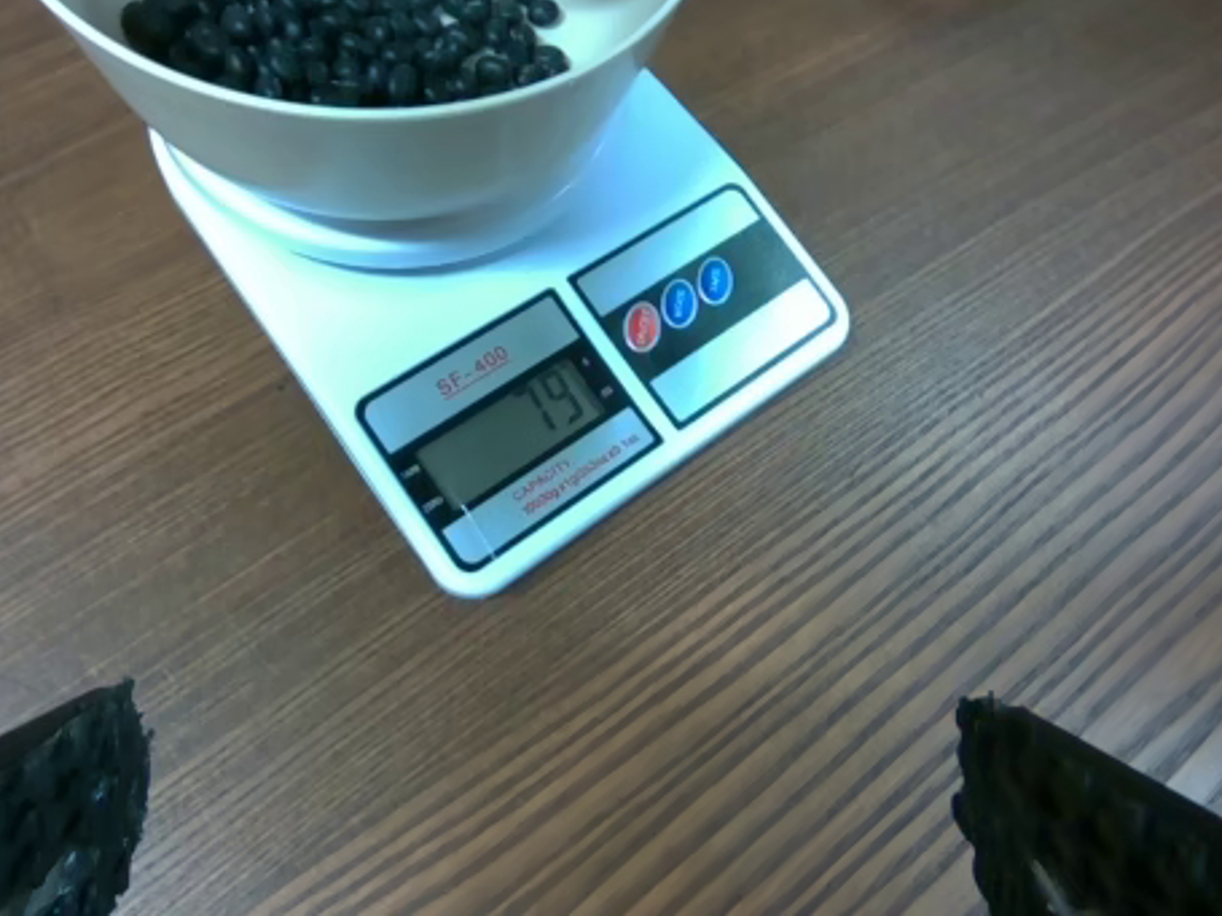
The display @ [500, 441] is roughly 0.022 m across.
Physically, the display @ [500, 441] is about 0.050 m in length.
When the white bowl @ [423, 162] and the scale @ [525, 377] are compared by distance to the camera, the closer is the white bowl.
